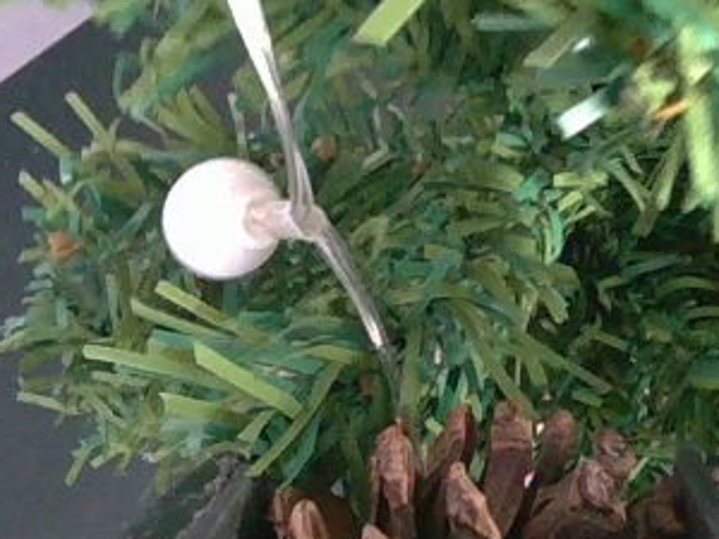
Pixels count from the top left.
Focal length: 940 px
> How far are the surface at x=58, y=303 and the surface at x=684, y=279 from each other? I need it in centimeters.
9.9 cm
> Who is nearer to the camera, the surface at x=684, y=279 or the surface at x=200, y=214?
the surface at x=200, y=214
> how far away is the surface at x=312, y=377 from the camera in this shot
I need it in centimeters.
11.3 cm
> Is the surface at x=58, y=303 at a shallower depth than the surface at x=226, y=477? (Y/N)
N
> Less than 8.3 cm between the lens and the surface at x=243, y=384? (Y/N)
N
